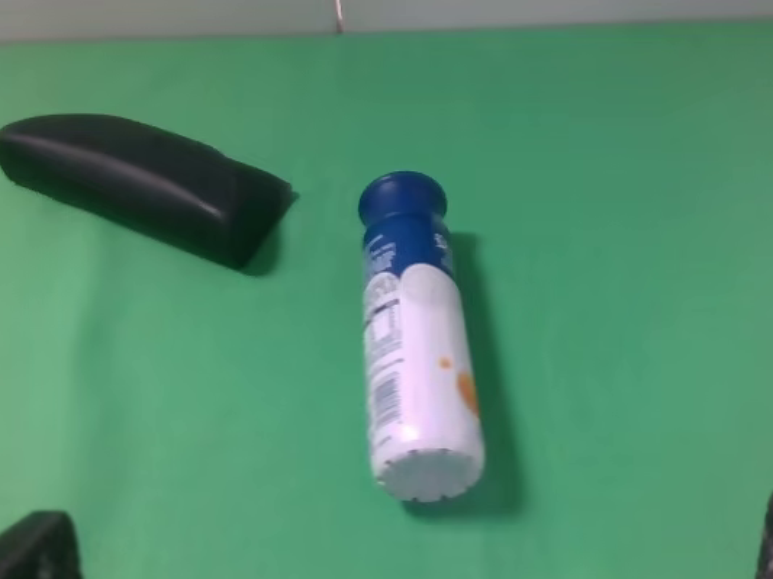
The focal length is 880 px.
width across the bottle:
1.9 in.
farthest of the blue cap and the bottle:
The blue cap.
